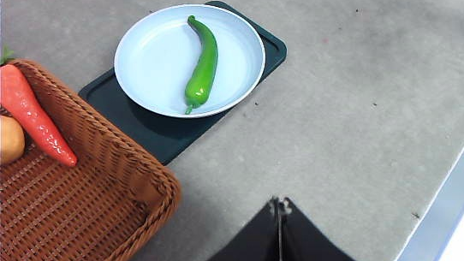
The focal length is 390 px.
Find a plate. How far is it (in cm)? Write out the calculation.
Pixel: (158, 50)
Edges: (115, 61), (264, 61)
Span in pixels = 264 - 115 = 149 px
Actual span ≈ 20.1 cm
Distance = focal length * actual span / span in pixels = 390 * 20.1 / 149 = 52.6 cm
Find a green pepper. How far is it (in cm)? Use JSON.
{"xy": [199, 86], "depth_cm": 50.8}
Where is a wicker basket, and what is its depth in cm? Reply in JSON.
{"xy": [74, 222], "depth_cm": 43.2}
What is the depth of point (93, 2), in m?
0.62
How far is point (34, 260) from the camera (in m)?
0.40
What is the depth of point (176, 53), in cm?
56.7
